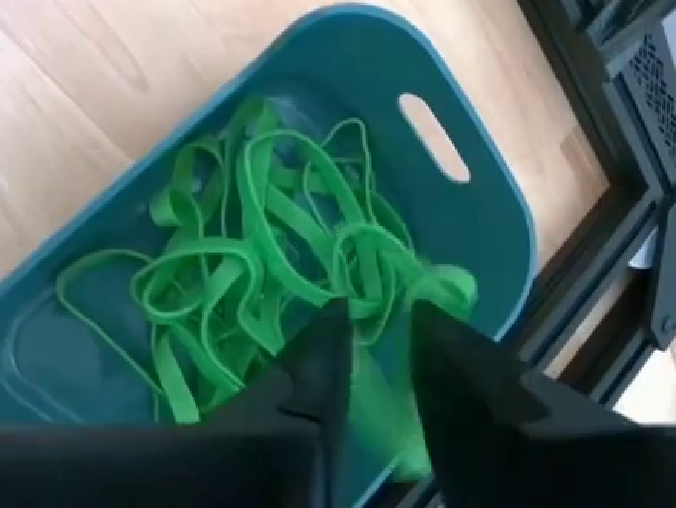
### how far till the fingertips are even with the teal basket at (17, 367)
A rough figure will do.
2 cm.

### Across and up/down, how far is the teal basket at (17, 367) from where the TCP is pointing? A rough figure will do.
Left: 10 cm and down: 3 cm.

